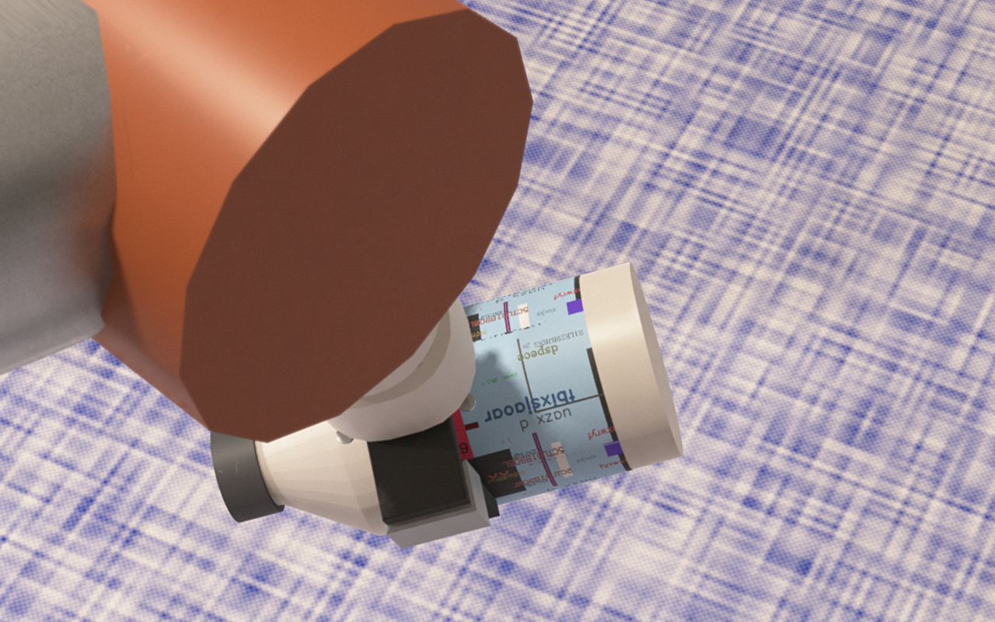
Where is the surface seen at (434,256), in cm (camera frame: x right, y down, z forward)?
(-1.3, -1.1, 50.7)

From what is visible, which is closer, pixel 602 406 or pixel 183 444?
pixel 602 406

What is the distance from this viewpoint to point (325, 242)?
1.549 feet

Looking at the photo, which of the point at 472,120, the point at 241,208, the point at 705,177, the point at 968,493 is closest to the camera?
the point at 241,208

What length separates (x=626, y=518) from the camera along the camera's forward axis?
0.92 metres

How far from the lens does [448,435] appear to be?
664 millimetres

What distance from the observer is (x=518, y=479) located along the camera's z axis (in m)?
0.71

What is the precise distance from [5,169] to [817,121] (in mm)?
659

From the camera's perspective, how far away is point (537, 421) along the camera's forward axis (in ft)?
2.28

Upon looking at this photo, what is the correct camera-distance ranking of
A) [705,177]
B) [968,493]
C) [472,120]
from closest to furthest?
[472,120] → [968,493] → [705,177]

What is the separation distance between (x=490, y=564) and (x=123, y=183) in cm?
47.3

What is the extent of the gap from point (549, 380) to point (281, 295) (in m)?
0.23

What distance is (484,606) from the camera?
89.3 centimetres

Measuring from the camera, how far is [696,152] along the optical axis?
104.4 cm

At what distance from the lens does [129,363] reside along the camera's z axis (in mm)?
484

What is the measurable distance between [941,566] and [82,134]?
529 mm

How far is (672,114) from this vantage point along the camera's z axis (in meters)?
1.06

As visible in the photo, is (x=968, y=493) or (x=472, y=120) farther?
(x=968, y=493)

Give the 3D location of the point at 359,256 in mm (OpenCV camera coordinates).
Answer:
(-27, -11, 485)

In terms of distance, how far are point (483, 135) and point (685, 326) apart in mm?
492

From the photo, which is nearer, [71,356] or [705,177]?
[71,356]

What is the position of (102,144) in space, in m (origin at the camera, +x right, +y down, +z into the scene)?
(-0.072, -0.030, 0.451)

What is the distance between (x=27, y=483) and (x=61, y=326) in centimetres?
48.3
